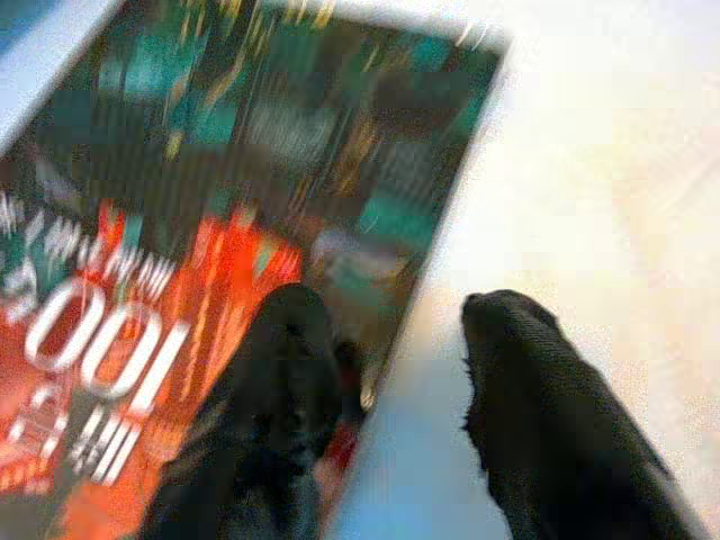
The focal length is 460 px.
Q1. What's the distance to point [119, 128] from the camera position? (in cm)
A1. It's roughly 16.7 cm from the lens.

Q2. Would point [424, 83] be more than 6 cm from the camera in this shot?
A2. yes

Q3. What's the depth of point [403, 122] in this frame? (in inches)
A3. About 5.9 in.

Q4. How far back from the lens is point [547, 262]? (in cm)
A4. Roughly 13.3 cm from the viewpoint.

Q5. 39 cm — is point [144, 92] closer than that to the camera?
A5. yes

